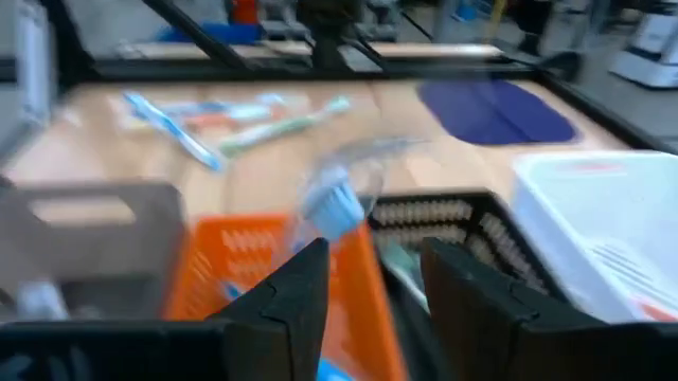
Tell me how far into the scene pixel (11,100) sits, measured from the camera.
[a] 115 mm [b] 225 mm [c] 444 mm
[c] 444 mm
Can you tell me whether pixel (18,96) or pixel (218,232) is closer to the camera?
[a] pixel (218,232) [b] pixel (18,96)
[a] pixel (218,232)
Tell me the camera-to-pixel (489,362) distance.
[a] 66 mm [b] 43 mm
[a] 66 mm
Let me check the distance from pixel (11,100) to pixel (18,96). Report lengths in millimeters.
12 mm
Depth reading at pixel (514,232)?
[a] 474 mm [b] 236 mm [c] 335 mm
[b] 236 mm
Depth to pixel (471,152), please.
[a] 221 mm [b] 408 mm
[b] 408 mm
